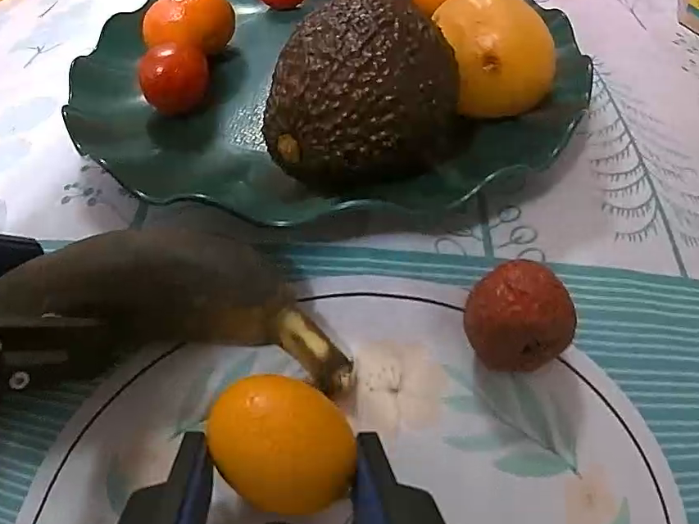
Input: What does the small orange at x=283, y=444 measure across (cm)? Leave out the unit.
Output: 3.7
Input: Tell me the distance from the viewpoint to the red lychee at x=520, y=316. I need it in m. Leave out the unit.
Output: 0.116
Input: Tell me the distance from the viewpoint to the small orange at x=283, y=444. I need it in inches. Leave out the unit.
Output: 4.1
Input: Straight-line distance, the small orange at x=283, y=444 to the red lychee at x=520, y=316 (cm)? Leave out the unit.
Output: 6.7
